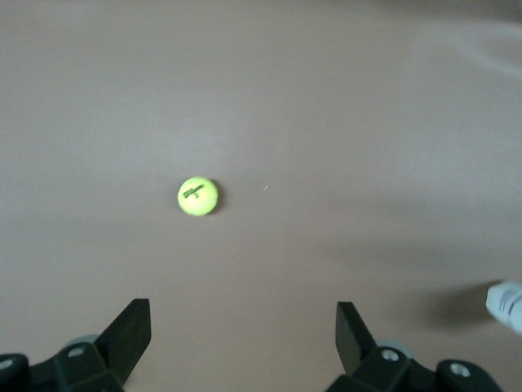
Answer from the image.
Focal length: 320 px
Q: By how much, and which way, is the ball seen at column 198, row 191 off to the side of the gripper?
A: 0.102 meters to the left, more or less.
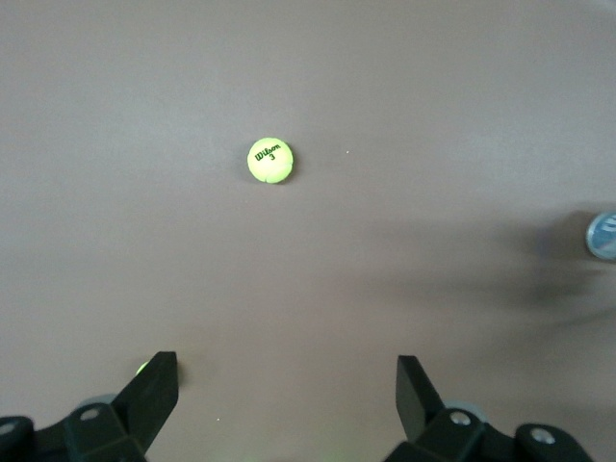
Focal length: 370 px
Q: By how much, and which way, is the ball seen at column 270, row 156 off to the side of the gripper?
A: 0.049 meters to the left, more or less.
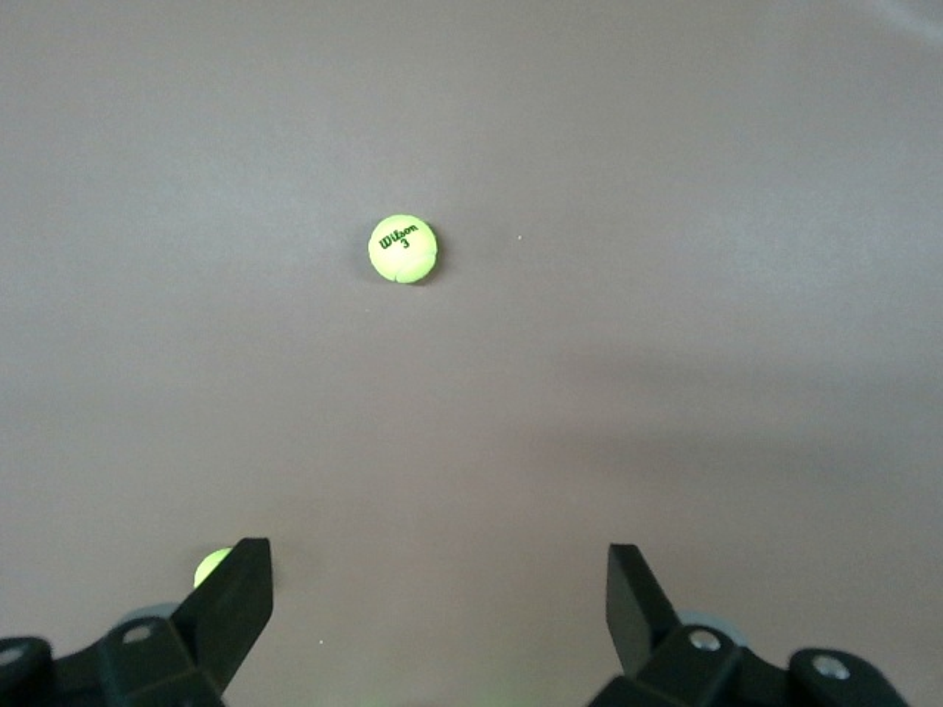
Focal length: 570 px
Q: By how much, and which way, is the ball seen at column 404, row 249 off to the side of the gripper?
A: 0.060 meters to the left, more or less.
